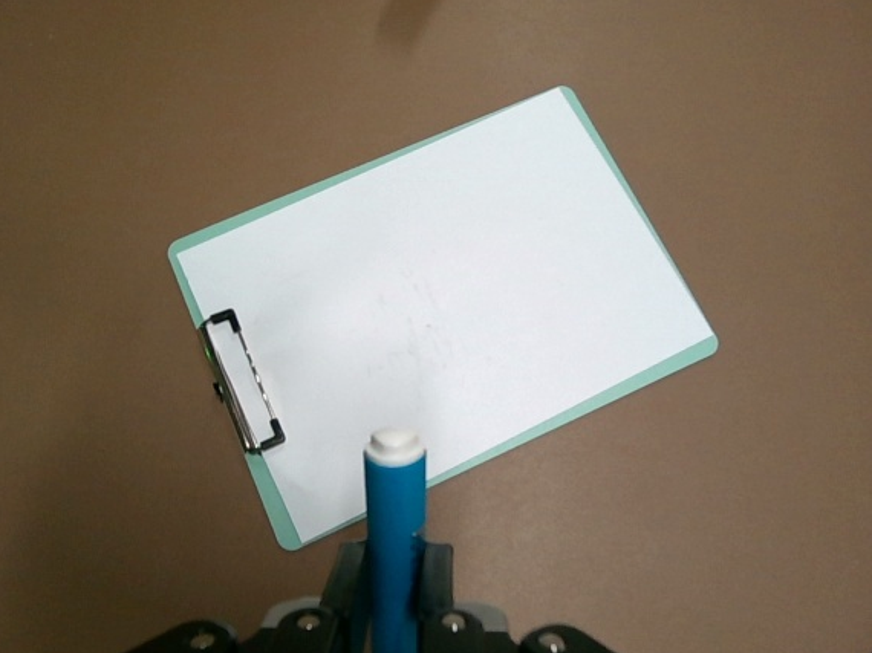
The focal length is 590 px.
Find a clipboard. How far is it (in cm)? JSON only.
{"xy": [473, 288], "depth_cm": 39.6}
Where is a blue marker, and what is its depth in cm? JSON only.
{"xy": [395, 451], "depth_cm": 15.1}
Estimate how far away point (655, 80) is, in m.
0.437
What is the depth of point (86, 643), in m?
0.346
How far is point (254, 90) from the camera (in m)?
0.432
